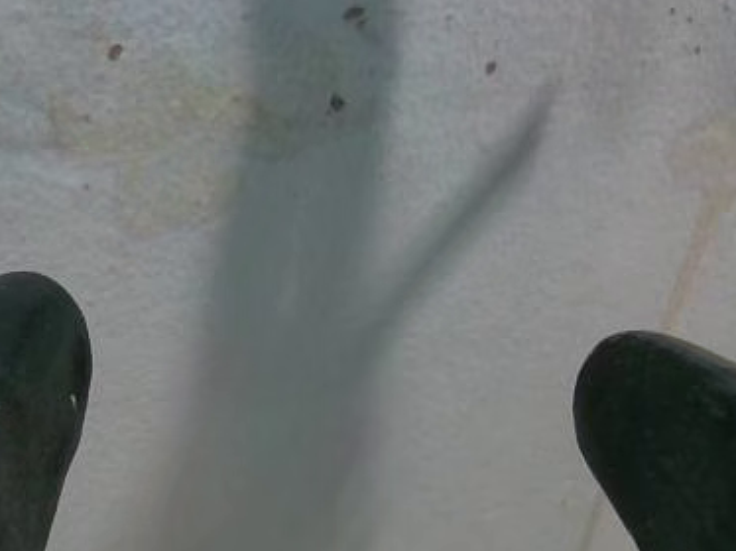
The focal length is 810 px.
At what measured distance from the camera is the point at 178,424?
0.890 ft

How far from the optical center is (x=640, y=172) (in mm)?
303

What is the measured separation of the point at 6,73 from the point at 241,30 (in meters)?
0.061

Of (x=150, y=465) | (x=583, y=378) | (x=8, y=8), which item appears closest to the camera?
(x=583, y=378)

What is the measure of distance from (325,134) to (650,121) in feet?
0.401

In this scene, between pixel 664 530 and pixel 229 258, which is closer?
pixel 664 530

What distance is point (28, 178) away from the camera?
205 millimetres

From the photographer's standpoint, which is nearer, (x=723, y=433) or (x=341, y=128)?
(x=723, y=433)

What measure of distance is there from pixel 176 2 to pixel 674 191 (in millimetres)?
204

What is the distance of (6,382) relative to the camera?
72mm

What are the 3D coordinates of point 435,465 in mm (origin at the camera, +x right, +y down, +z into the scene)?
(28, 81, 345)

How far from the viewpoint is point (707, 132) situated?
307 mm

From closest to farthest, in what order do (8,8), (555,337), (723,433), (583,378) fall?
(723,433)
(583,378)
(8,8)
(555,337)

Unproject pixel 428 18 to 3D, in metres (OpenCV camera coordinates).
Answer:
(0.016, -0.073, 0.234)

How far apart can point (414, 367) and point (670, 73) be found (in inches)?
5.29

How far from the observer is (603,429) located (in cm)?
10.2

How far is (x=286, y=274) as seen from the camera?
259mm

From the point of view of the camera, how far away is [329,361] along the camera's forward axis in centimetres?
28.7

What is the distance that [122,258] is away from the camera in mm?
230

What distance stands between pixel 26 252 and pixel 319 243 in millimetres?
90

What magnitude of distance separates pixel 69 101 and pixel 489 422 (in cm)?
22.0

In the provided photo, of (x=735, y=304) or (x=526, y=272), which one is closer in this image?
(x=526, y=272)

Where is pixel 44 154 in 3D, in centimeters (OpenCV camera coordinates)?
(-8.5, -3.2, 20.3)
